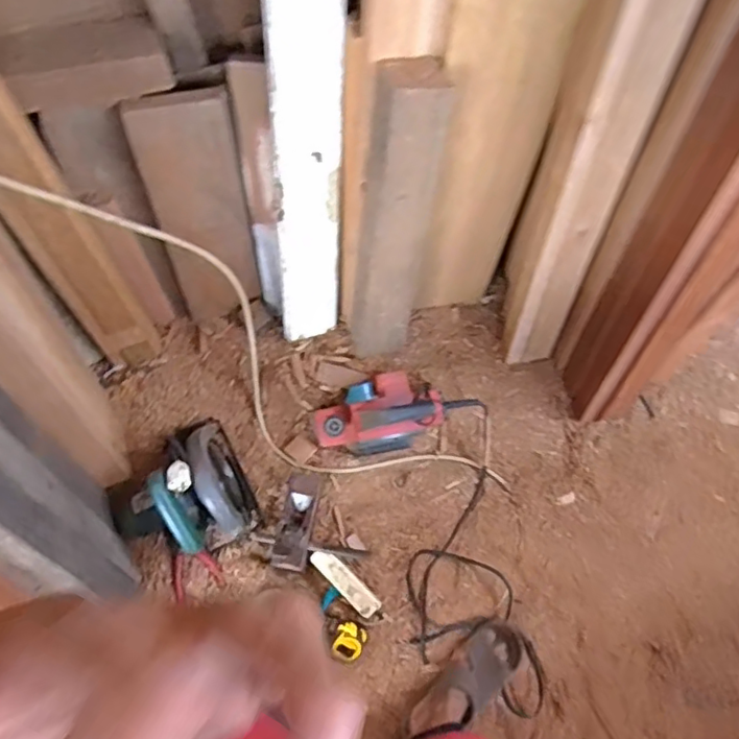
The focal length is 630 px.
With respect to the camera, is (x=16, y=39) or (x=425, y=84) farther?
(x=16, y=39)

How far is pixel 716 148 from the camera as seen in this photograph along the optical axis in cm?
79.2

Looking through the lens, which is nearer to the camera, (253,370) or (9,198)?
(9,198)

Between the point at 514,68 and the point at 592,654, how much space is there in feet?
3.431

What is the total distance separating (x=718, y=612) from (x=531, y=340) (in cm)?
63.1

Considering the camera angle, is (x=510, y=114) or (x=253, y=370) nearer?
(x=510, y=114)

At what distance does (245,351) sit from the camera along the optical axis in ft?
4.297

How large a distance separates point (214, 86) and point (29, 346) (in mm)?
517

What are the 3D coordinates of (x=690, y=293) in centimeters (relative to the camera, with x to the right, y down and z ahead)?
(49.2, -11.6, 96.9)

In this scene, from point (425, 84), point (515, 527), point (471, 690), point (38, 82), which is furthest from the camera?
point (515, 527)

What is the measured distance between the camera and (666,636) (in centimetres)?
121.0

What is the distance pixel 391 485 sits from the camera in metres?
1.251

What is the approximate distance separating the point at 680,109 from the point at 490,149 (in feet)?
0.916

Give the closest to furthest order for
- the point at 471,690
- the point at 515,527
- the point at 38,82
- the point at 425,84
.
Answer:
1. the point at 425,84
2. the point at 38,82
3. the point at 471,690
4. the point at 515,527

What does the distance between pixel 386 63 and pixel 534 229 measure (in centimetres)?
40.1

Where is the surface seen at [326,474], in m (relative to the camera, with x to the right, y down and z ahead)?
(-0.085, 0.207, 1.247)

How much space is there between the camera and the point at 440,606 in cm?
119.2

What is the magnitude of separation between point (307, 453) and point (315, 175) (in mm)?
531

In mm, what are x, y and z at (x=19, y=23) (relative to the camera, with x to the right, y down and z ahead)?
(-518, -512, 934)

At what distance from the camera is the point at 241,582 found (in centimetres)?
117.7

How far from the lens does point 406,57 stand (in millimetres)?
839

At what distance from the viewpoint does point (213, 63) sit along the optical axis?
1094mm

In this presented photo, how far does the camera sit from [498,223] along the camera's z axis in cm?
117.3
